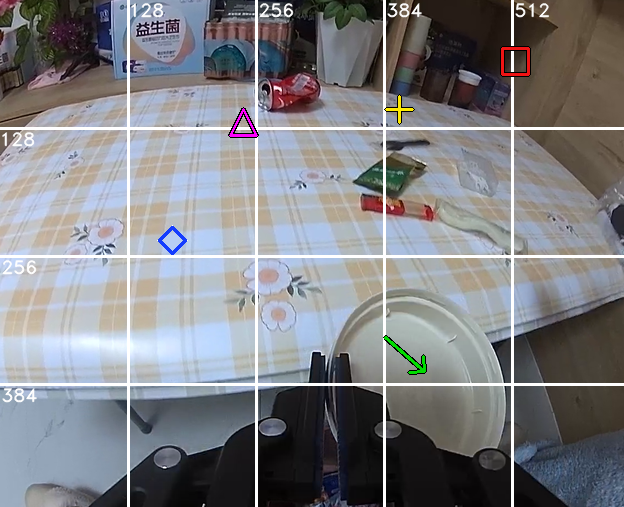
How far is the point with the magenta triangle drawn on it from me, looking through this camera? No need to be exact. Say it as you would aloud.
Forty-eight centimetres.
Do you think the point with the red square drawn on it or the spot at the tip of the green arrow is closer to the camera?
The spot at the tip of the green arrow.
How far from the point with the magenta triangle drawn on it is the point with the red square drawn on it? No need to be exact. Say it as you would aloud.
Eighty-six centimetres.
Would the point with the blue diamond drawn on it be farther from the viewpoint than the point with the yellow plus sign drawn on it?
No.
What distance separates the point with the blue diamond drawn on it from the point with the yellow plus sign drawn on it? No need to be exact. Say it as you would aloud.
Fifty-four centimetres.
